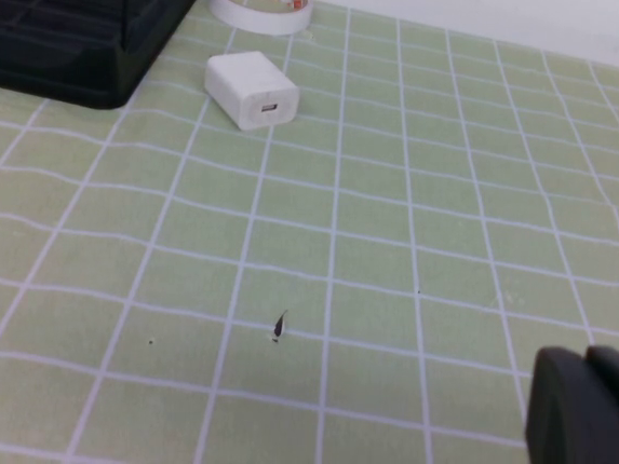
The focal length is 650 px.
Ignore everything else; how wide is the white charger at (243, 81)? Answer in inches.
2.6 in

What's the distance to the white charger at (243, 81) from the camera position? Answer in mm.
454 mm

